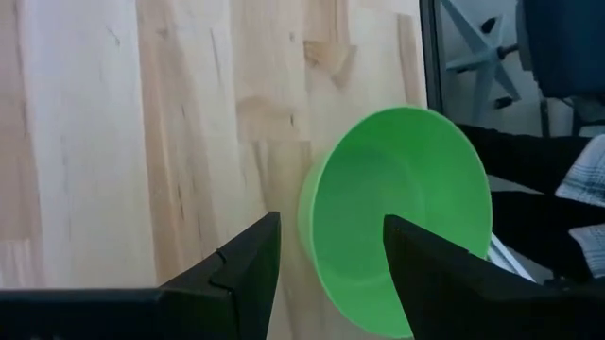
What's the lateral misalignment of the bright green round plastic bowl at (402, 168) relative to the jaws in mm?
=> Right by 57 millimeters
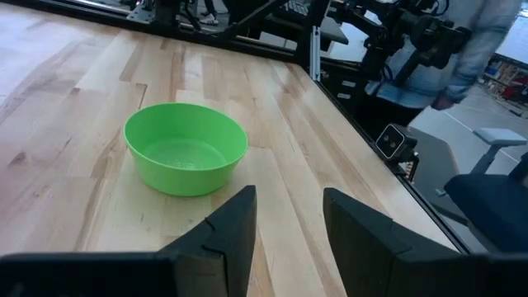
What's the lateral misalignment of the bright green plastic bowl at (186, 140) relative to the jaws in mm?
=> Left by 106 millimeters
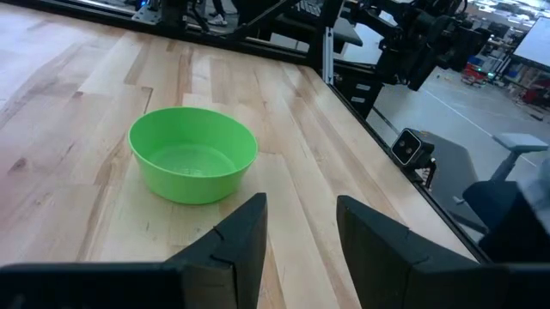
What's the lateral misalignment of the bright green plastic bowl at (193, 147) relative to the jaws in mm?
=> Left by 106 millimeters
